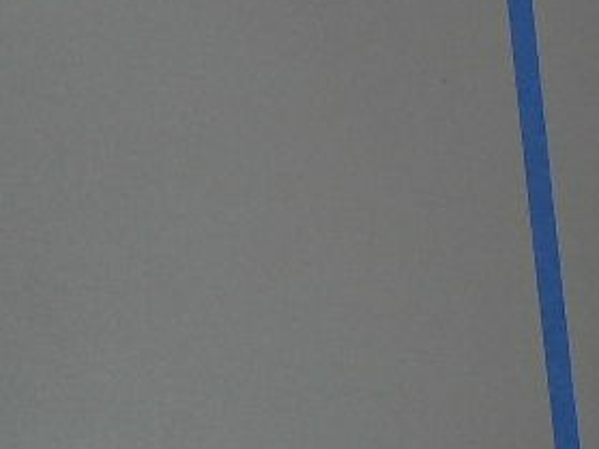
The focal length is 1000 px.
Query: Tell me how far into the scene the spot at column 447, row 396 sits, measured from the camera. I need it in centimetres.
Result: 40.3 cm
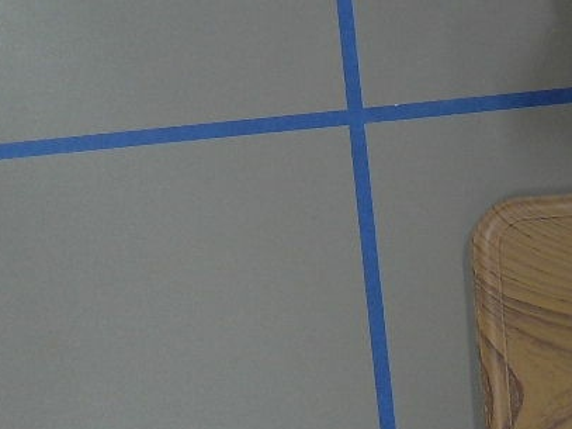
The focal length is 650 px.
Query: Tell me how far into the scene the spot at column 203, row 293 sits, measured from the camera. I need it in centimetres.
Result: 42.4 cm
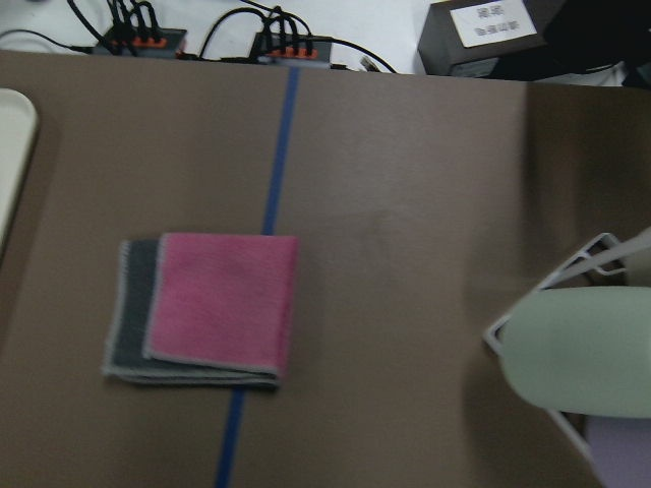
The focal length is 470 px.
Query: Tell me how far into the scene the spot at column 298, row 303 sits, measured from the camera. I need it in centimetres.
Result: 37.5 cm
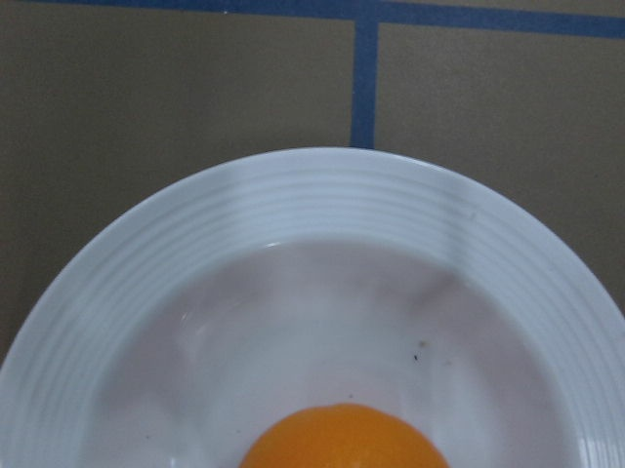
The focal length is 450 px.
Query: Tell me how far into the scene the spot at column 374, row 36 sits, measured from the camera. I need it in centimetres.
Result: 19.3 cm
